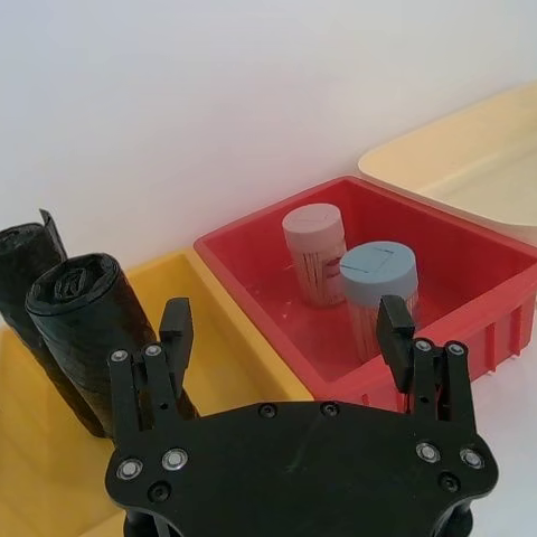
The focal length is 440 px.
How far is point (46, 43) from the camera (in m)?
0.344
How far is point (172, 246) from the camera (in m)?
0.458
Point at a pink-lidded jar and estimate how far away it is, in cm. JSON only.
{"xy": [312, 226], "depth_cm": 37.2}
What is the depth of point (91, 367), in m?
0.206
